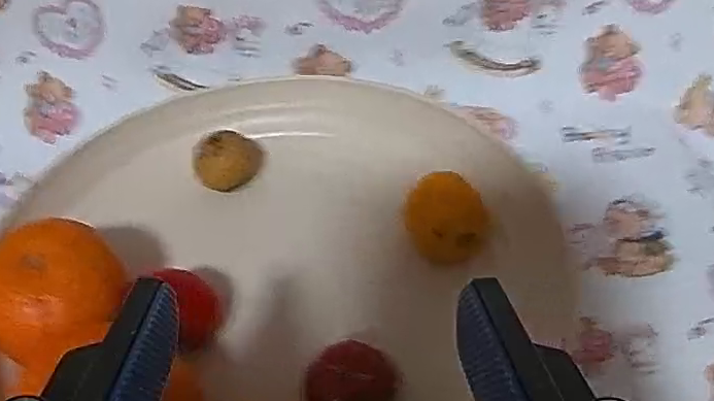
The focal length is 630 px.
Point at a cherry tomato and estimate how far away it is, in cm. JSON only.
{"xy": [195, 298], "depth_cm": 18.0}
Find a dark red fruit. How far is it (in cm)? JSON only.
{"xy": [349, 387], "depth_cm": 15.3}
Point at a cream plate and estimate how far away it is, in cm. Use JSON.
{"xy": [309, 247], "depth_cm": 21.6}
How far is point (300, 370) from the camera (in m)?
0.178
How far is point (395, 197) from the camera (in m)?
0.228
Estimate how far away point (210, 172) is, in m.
0.236
